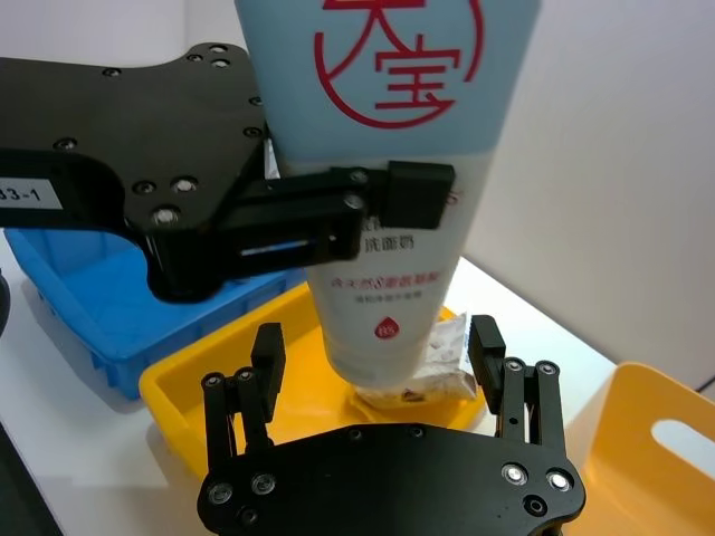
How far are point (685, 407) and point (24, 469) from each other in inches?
19.19

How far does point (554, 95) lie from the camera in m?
0.45

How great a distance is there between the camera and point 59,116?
107mm

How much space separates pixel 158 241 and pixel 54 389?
0.33 m

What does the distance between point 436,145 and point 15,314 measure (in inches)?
16.38

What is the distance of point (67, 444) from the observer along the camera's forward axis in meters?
0.31

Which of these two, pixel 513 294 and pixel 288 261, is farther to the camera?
pixel 513 294

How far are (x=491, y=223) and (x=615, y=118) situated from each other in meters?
0.18

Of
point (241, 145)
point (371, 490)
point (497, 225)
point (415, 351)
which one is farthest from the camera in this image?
point (497, 225)

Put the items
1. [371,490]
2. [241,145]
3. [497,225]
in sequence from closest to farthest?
[371,490] < [241,145] < [497,225]

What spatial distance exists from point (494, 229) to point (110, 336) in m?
0.44

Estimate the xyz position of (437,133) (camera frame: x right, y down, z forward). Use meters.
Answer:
(0.019, -0.033, 0.107)

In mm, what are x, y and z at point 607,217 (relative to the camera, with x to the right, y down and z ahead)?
(265, -54, 466)

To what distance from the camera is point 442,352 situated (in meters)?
0.35

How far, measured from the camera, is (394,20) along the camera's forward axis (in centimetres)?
8.3

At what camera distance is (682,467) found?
0.36 m

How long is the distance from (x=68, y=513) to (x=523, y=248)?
50.8cm

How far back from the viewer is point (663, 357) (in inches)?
19.15

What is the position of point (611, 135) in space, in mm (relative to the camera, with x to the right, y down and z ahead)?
(250, -131, 432)

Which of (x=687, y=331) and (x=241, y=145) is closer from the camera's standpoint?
(x=241, y=145)

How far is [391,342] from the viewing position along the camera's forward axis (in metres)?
0.15

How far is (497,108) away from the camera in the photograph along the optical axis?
0.10 metres

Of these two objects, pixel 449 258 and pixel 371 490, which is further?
pixel 449 258
